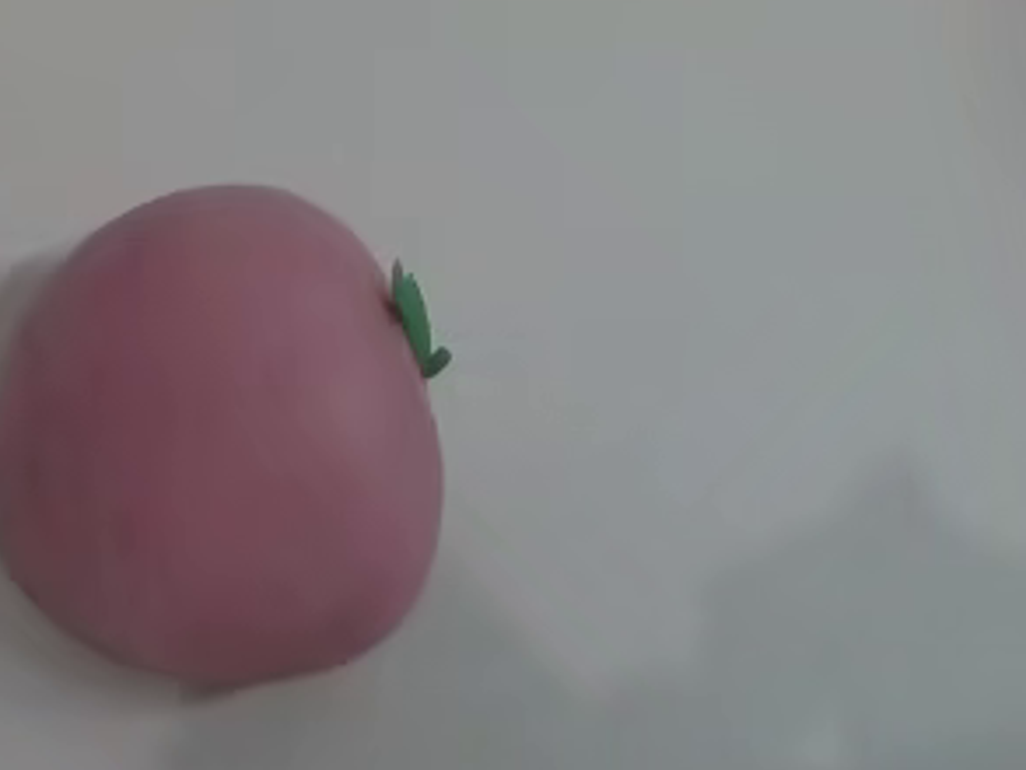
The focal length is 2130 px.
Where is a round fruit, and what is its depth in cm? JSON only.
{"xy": [218, 432], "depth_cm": 24.6}
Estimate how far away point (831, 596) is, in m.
0.323
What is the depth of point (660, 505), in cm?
31.9
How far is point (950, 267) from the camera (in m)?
0.355
